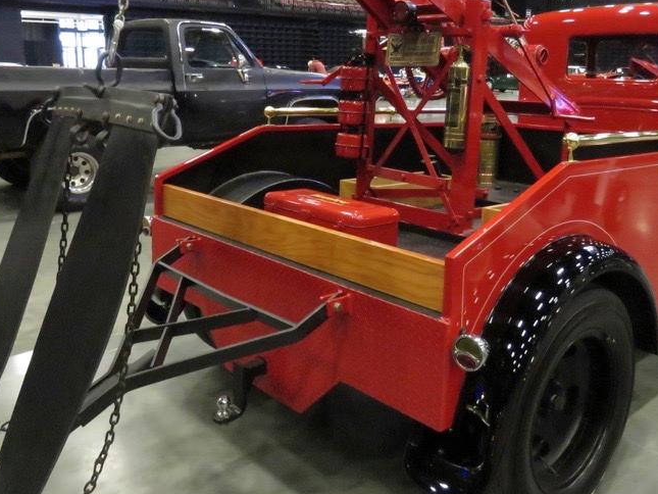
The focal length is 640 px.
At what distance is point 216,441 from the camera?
8.67 ft

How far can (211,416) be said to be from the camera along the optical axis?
2.83 meters

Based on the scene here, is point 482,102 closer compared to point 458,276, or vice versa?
point 458,276

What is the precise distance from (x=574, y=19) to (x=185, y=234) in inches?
125

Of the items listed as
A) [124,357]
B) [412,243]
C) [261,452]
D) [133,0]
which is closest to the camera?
[124,357]

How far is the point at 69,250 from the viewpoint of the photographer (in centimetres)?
160

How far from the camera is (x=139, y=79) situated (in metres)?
6.36

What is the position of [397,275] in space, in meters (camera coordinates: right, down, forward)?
(0.20, 0.08, 1.84)

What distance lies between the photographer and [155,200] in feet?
9.28

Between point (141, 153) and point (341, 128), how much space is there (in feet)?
5.80

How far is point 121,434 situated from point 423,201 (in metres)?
1.94

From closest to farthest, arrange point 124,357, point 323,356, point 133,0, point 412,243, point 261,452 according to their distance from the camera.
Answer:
1. point 124,357
2. point 323,356
3. point 261,452
4. point 412,243
5. point 133,0

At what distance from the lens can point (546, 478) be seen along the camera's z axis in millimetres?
2143

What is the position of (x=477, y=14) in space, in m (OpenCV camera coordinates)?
(0.66, -1.02, 2.74)

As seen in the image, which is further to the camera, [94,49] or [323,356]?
[94,49]

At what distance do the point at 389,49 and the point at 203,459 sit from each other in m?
1.94

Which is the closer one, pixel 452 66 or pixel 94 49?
pixel 452 66

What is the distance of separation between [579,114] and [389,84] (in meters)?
1.25

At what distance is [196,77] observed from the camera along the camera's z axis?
22.4 ft

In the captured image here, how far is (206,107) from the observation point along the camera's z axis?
6.95m

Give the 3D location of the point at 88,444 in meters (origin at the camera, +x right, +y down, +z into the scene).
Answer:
(-0.95, 0.77, 2.64)

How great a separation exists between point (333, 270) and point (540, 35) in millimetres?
3367

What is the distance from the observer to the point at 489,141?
338 centimetres
